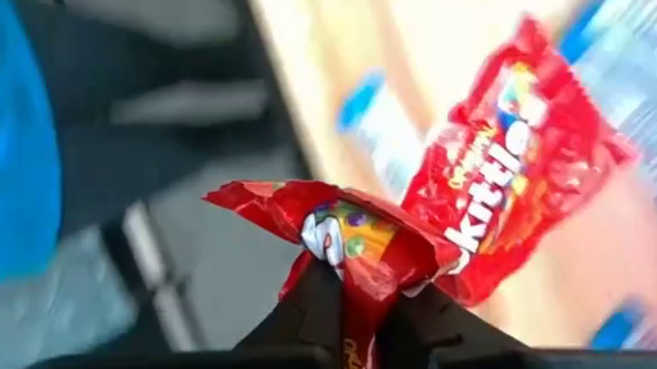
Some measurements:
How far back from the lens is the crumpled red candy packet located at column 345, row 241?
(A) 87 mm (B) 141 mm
(A)

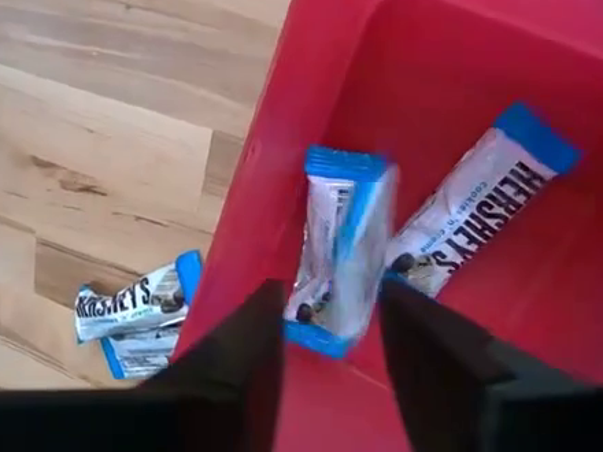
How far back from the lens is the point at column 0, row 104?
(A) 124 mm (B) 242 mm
(B)

